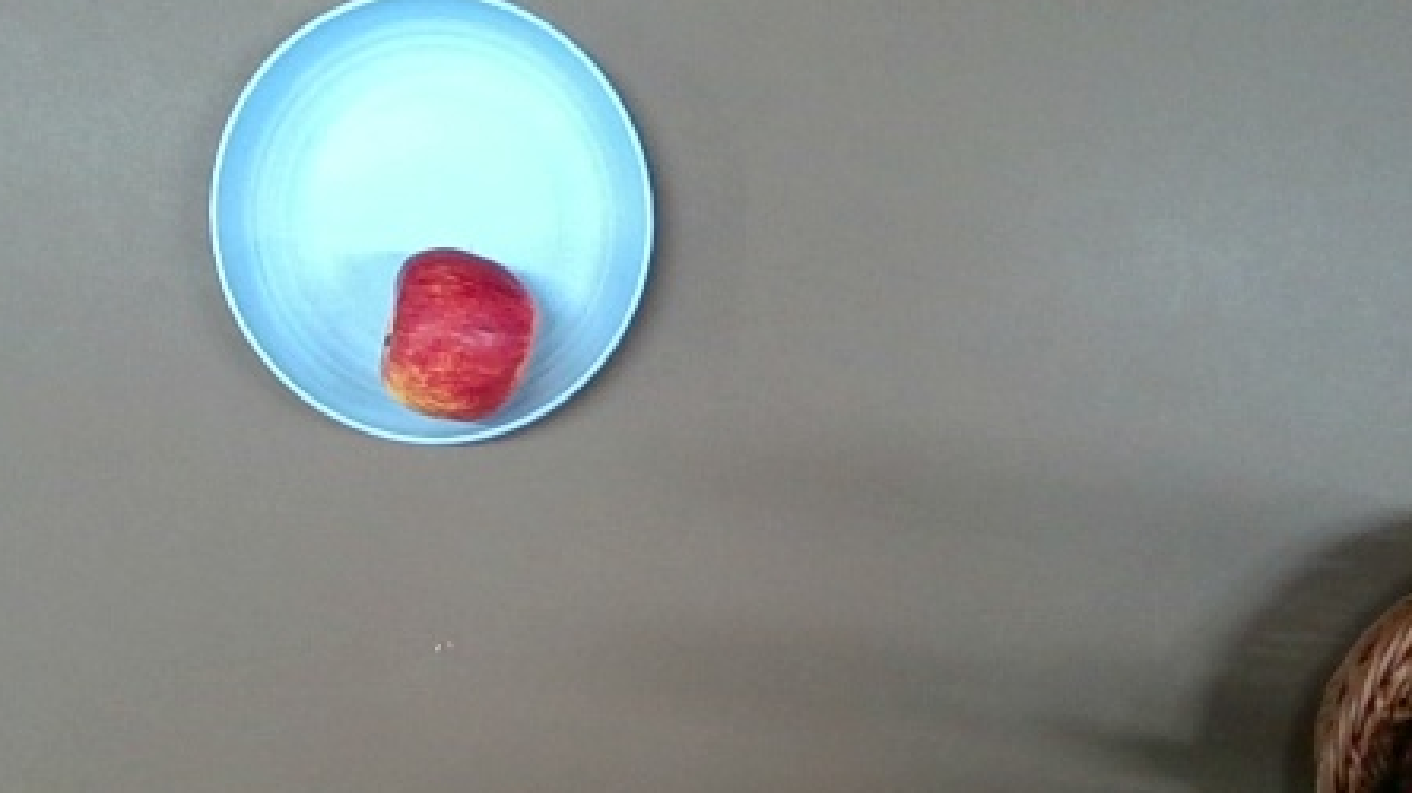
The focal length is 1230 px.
### For my lab report, what is the width of the apple (centimeters)? Number only.
6.0

